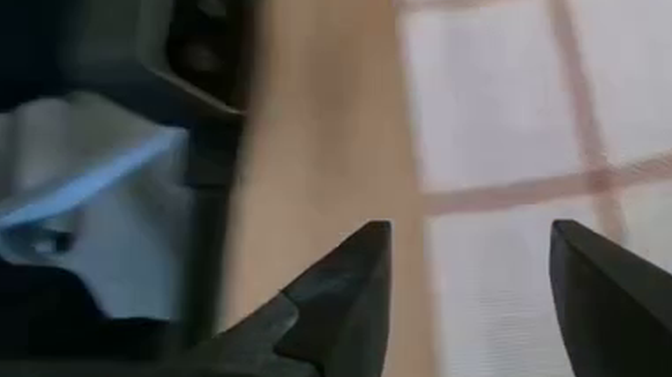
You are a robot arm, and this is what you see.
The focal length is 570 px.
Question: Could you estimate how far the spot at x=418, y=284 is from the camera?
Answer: Roughly 15.8 centimetres

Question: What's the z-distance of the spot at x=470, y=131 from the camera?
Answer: Roughly 16.2 centimetres

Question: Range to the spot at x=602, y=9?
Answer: Roughly 15.5 centimetres

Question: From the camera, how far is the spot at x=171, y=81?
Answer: Roughly 15.8 centimetres

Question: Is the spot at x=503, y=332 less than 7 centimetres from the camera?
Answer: No

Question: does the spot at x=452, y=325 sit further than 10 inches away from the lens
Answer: No

